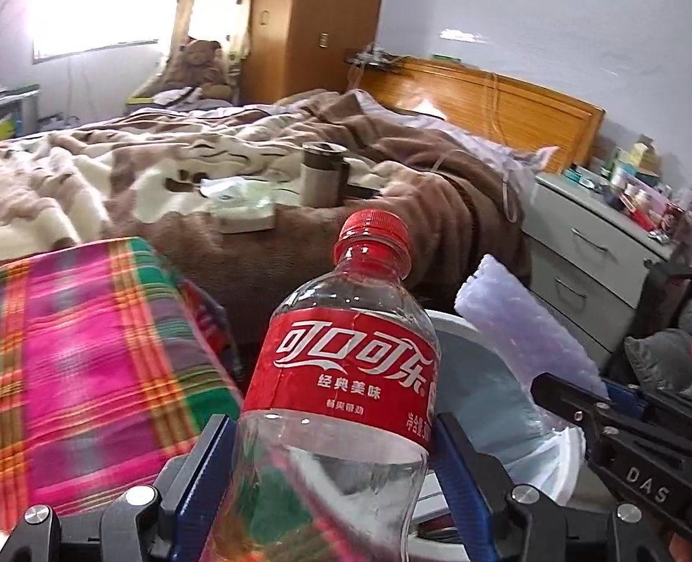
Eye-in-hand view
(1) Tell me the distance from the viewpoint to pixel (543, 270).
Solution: 897 mm
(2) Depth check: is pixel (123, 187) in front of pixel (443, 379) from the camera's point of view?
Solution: no
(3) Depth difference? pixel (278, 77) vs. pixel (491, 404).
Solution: 1530 mm
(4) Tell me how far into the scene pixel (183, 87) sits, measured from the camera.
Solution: 2046 mm
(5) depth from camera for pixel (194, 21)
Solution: 1913 mm
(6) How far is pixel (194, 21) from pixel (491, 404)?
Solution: 2661 mm
